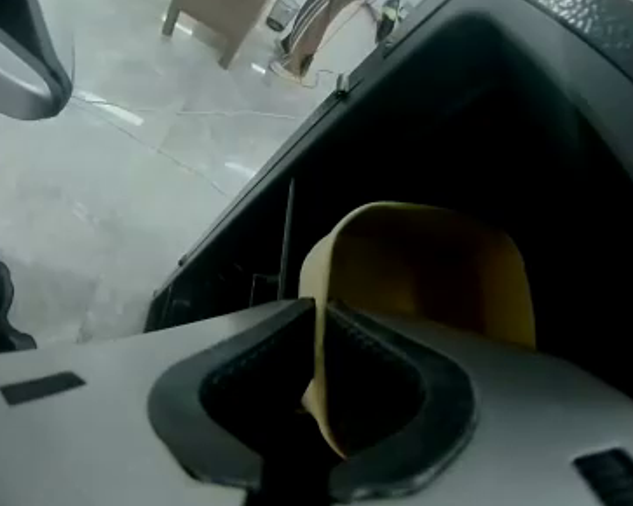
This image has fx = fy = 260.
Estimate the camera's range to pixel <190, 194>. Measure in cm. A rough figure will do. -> 100
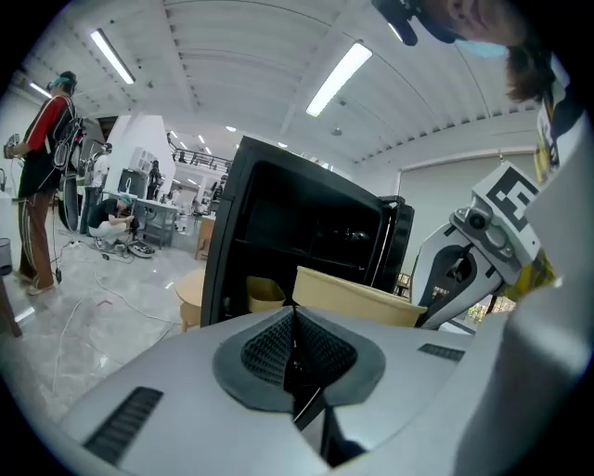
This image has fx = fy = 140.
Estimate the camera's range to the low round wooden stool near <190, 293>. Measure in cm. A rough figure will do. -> 62
